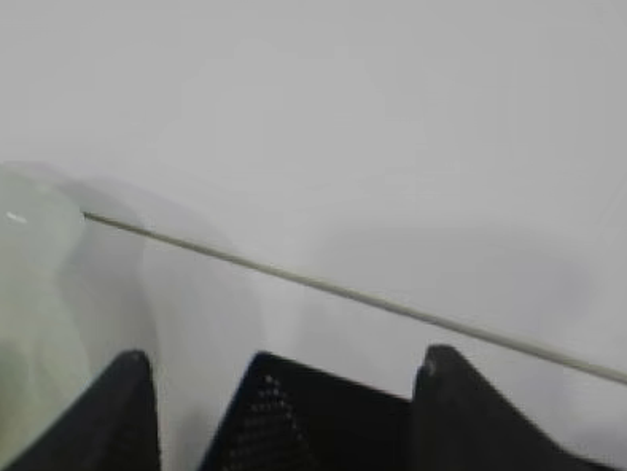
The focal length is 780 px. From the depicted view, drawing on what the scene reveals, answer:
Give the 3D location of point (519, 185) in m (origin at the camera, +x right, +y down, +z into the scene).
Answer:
(0.078, -0.019, 0.298)

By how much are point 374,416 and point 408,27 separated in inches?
10.01

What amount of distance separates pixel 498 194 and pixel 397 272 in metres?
0.05

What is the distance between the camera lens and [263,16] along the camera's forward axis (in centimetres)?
39.6

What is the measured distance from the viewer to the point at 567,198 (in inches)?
11.42

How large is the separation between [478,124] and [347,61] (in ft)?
0.25

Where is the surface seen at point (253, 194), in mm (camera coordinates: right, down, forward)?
(-25, -17, 327)

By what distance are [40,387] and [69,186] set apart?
0.368 ft

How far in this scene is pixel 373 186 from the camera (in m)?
0.32

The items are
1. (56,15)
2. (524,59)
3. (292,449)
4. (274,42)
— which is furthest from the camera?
(56,15)

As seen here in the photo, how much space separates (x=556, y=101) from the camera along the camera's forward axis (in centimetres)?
31.9

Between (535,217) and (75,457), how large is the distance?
0.758ft

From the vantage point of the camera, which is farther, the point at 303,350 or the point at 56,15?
the point at 56,15

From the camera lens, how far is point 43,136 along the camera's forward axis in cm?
38.1

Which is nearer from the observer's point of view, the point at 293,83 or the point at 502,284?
the point at 502,284

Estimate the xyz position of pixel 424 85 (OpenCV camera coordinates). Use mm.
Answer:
(48, -66, 342)

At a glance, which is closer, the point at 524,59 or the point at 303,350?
the point at 303,350

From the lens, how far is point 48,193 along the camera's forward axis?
28.0cm

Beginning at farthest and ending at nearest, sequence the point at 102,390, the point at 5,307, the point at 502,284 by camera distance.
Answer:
the point at 5,307 > the point at 502,284 > the point at 102,390

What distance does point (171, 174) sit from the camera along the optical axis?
34.6cm

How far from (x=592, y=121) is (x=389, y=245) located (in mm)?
94

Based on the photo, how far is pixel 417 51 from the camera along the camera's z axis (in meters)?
0.35

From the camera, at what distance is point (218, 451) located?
141 mm
